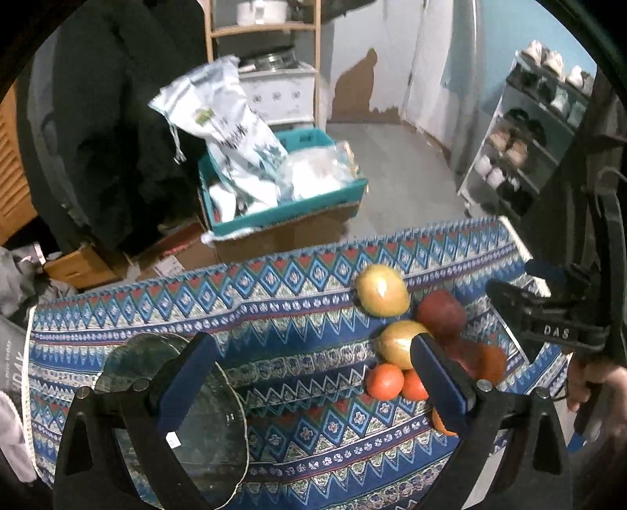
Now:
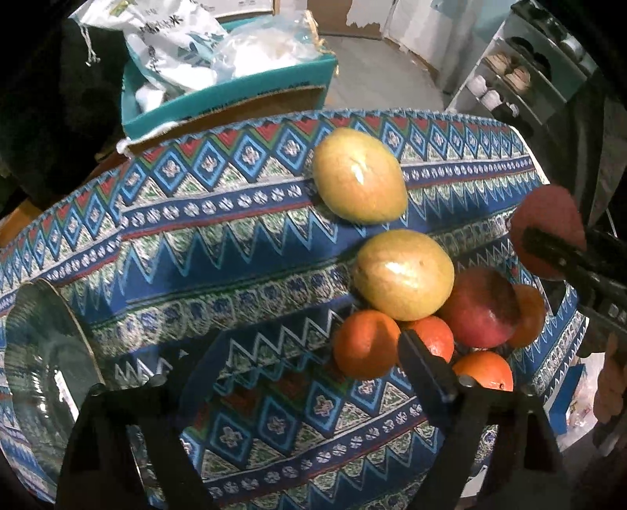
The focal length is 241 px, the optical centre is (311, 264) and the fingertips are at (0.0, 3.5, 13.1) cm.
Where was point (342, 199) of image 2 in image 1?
[372, 305]
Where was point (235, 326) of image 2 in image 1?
[314, 372]
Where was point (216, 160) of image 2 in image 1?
[299, 276]
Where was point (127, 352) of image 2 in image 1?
[247, 384]
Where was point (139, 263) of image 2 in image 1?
[256, 334]
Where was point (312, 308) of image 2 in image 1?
[355, 363]
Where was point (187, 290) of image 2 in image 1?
[287, 351]
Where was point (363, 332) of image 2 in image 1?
[384, 374]
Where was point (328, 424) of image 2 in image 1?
[362, 429]
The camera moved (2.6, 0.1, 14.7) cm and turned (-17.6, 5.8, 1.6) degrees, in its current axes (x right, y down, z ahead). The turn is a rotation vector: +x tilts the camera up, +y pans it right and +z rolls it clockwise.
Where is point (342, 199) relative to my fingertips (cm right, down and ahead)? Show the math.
Same point in image 1: (372, 305)
Lens distortion: too large to triangulate
Estimated depth ≈ 15.2 cm
Right of the camera = (x − centre x) × depth / focal length = (342 − 311) × 15.2 / 241 = 2.0 cm
Down from the camera = (y − centre y) × depth / focal length = (199 − 264) × 15.2 / 241 = -4.1 cm
From the fingertips = (right, down, depth) − fingertips = (2.0, -4.1, 15.2) − (0.0, 3.5, 13.1) = (2.0, -7.6, 2.1) cm
Would closing now pinch that exact spot? no
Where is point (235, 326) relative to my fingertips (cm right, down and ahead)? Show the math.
Same point in image 1: (314, 372)
Lens distortion: small
Corrected for the turn = (314, 372) rotated by (17.6, -5.8, -1.6) degrees = (292, 292)
Parallax in x = 292 − 235 = 57 px
Pixels from centre = 292 − 311 = -19 px
Depth = (focal length × move right − pixels from centre × move ahead) / parallax = (241 × 2.6 − (-19) × 14.7) / 57 = (626.6 − (-279.3)) / 57 = 905.9 / 57 = 15.9 cm
Right of the camera ≈ -5.4 cm
Down from the camera ≈ 4.3 cm
From the fingertips = (right, down, depth) − fingertips = (-5.4, 4.3, 15.9) − (0.0, 3.5, 13.1) = (-5.4, 0.8, 2.8) cm
Would closing now pinch that exact spot? no
